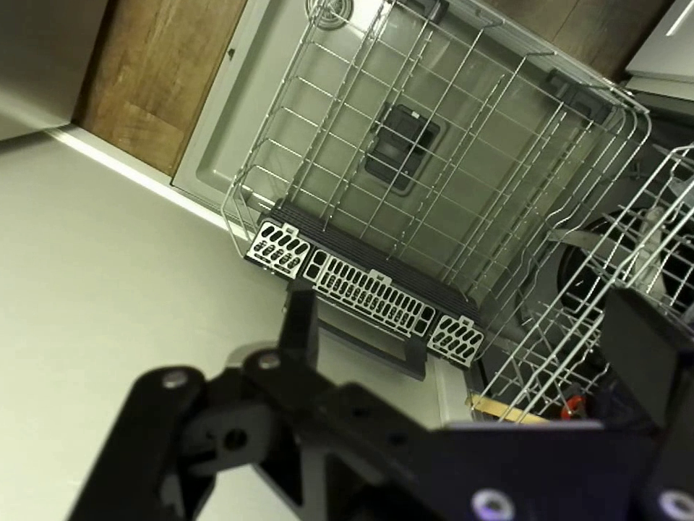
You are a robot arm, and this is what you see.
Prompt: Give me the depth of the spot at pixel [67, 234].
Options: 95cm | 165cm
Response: 95cm

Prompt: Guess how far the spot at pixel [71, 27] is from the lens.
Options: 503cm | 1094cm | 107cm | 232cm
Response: 107cm

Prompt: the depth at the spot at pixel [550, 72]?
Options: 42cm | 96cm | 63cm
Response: 96cm

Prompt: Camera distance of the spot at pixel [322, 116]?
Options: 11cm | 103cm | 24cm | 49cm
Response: 103cm

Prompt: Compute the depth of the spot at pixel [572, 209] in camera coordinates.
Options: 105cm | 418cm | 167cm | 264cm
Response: 105cm

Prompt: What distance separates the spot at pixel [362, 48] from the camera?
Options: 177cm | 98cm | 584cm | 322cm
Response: 98cm

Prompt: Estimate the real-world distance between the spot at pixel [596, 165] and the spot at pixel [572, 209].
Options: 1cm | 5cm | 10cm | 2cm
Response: 10cm

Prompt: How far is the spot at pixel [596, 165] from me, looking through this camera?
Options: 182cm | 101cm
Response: 101cm

